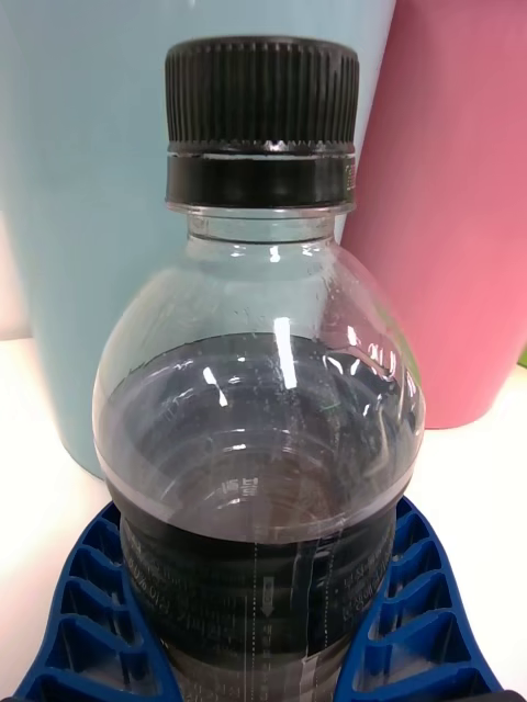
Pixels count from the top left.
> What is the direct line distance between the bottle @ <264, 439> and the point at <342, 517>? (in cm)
2.2
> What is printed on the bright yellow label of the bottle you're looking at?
The bottle's label isn't yellow; it is dark, with small pale print on it.
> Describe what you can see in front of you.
A clear plastic bottle with a ribbed black cap and a dark label stands upright between my blue gripper fingers. Behind it, on a white surface, are a large light blue object and a large pink one, both smooth and resembling bins.
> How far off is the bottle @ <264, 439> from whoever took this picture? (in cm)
7.8
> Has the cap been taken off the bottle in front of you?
No, the cap is still on the bottle.
